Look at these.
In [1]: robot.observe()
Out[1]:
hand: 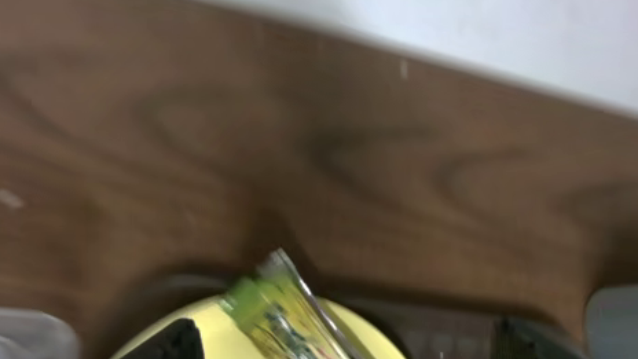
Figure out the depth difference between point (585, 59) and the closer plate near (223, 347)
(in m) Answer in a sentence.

The offset in depth of point (585, 59) relative to the plate near (223, 347) is 0.104 metres.

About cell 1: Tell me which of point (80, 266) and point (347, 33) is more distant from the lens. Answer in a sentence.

Between point (80, 266) and point (347, 33), the more distant from the lens is point (347, 33).

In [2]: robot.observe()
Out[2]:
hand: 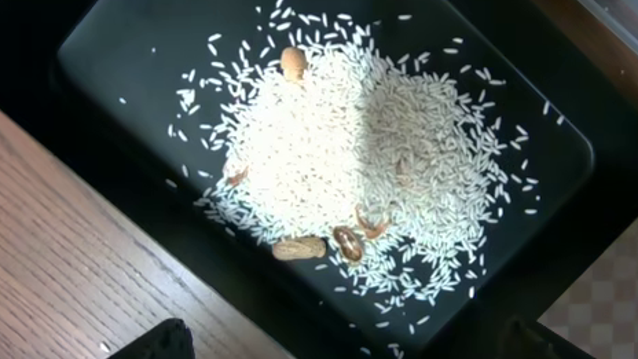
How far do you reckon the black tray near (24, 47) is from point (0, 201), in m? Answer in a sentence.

The distance separating the black tray near (24, 47) and point (0, 201) is roughly 0.085 metres.

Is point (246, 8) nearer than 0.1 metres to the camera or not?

no

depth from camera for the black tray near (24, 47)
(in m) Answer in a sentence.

Looking through the camera, the black tray near (24, 47) is about 0.216 metres away.

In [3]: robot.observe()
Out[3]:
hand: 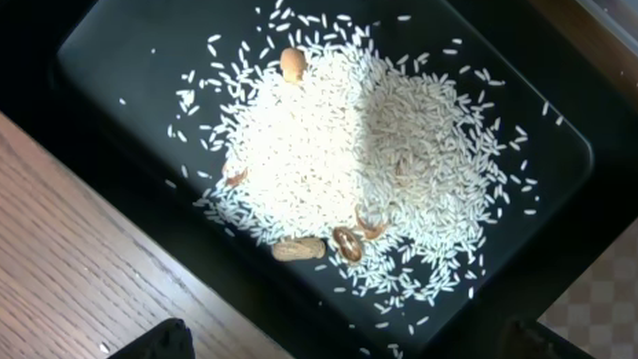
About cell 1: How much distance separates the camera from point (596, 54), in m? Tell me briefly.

The range from the camera to point (596, 54) is 0.317 metres.

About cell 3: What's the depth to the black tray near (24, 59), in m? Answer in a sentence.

Judging by eye, the black tray near (24, 59) is 0.220 metres from the camera.

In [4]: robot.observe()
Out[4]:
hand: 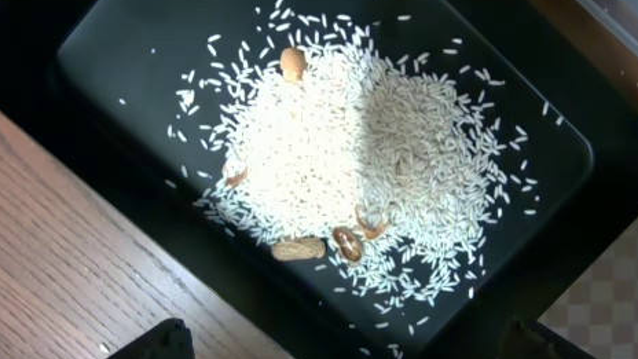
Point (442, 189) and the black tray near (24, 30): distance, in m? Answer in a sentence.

The distance from point (442, 189) to the black tray near (24, 30) is 0.213 metres.

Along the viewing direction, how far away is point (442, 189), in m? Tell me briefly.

Point (442, 189) sits 0.231 metres from the camera.

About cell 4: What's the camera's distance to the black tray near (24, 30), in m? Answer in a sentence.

The camera sees the black tray near (24, 30) at a depth of 0.210 metres.

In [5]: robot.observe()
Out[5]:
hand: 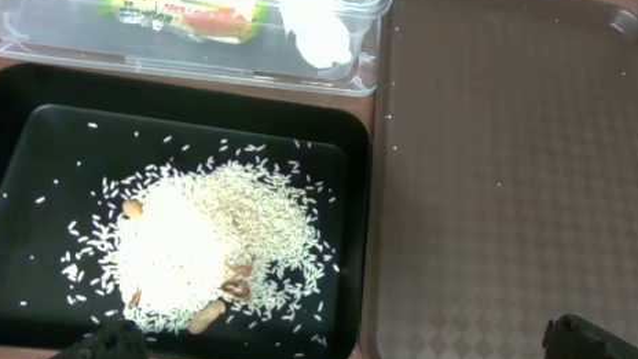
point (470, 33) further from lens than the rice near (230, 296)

yes

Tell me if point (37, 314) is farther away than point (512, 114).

no

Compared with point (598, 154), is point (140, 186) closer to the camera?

yes

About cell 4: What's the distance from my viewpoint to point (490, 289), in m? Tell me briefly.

The distance from the camera to point (490, 289) is 0.236 metres.

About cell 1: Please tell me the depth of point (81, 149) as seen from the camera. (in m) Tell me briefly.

From the lens, point (81, 149) is about 0.251 metres away.

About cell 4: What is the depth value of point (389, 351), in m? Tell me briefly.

The range from the camera to point (389, 351) is 0.244 metres.

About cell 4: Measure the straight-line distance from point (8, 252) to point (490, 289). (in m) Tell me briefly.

As the crow flies, point (8, 252) to point (490, 289) is 0.261 metres.

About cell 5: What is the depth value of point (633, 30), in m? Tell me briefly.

Point (633, 30) has a depth from the camera of 0.459 metres.

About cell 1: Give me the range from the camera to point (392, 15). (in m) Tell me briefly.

The distance between the lens and point (392, 15) is 0.310 metres.

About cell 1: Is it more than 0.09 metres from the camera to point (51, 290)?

yes

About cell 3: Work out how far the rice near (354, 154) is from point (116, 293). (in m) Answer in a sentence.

Point (116, 293) lies at a distance from the rice near (354, 154) of about 0.151 metres.

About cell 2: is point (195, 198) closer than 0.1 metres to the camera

no

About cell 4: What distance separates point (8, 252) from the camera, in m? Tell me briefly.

The camera sees point (8, 252) at a depth of 0.248 metres.

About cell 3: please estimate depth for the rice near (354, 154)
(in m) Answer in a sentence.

The distance from the camera to the rice near (354, 154) is 0.229 metres.

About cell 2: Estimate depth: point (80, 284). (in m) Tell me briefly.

The camera sees point (80, 284) at a depth of 0.249 metres.

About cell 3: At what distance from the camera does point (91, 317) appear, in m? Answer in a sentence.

The estimated depth of point (91, 317) from the camera is 0.251 metres.

